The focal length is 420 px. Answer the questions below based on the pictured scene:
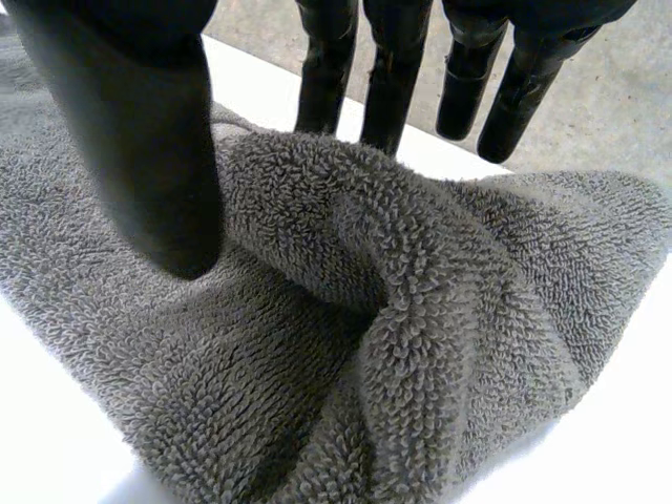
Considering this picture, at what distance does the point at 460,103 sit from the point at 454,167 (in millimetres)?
364

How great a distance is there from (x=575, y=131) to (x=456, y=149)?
15.4 centimetres

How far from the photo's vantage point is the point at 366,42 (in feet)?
2.077

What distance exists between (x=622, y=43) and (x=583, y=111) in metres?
0.083

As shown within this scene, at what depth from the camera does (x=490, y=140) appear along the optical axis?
0.171 metres

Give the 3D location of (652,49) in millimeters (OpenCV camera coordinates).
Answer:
(377, -234, 482)

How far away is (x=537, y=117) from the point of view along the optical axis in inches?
22.01

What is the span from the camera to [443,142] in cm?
61.4

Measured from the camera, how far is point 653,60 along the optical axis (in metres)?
0.485

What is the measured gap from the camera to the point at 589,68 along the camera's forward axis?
0.515 m

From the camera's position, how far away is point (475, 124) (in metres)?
0.602

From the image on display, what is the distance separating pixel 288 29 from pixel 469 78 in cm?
62.5

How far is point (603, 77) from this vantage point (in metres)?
0.512

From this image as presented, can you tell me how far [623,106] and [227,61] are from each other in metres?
0.549

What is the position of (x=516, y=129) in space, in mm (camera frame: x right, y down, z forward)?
(73, -47, 163)

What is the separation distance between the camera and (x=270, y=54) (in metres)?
0.721

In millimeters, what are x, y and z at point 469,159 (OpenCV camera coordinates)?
(192, -125, 577)
